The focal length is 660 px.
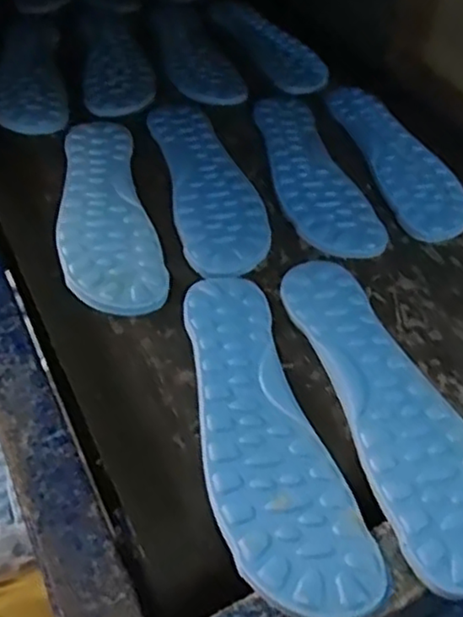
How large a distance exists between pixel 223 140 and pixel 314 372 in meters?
0.31

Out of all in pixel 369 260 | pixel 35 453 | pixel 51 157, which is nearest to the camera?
pixel 35 453

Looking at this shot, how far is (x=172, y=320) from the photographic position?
517mm

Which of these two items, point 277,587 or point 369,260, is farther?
point 369,260

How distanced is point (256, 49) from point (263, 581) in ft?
2.25

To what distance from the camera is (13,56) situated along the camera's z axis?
0.79 metres

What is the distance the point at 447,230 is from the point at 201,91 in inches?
13.73

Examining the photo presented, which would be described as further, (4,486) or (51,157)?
(4,486)

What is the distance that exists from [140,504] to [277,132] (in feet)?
1.42

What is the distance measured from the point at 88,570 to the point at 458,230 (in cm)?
43.9

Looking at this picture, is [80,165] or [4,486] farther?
[4,486]

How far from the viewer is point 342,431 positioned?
1.506 feet

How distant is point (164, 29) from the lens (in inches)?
34.47

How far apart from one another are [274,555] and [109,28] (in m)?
0.72

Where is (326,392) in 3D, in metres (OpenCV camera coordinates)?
(0.069, 0.060, 0.483)

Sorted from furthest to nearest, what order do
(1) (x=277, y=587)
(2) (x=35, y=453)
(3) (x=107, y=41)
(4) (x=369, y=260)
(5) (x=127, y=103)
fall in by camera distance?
(3) (x=107, y=41)
(5) (x=127, y=103)
(4) (x=369, y=260)
(2) (x=35, y=453)
(1) (x=277, y=587)

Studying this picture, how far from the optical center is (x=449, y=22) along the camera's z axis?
2.513 feet

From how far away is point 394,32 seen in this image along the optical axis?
31.60 inches

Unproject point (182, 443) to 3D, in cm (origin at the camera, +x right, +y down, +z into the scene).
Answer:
(-3.3, 9.0, 45.0)

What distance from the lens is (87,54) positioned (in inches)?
32.28

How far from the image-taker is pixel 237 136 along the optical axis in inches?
27.90

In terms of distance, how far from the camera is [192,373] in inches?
19.17

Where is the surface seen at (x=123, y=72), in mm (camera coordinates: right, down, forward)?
(-130, -284, 779)
